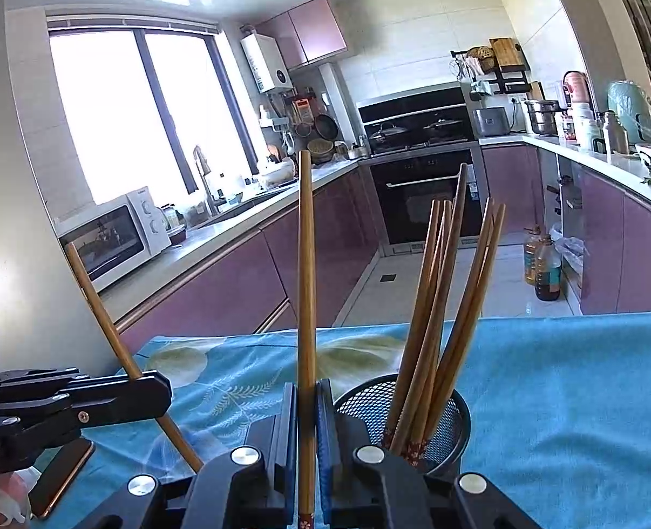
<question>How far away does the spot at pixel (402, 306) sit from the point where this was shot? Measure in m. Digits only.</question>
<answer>1.879</answer>
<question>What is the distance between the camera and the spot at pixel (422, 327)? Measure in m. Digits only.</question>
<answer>0.189</answer>
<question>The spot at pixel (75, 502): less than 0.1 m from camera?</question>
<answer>No</answer>
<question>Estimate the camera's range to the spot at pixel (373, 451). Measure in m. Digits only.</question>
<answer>0.077</answer>
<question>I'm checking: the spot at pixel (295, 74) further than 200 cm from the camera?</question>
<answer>Yes</answer>
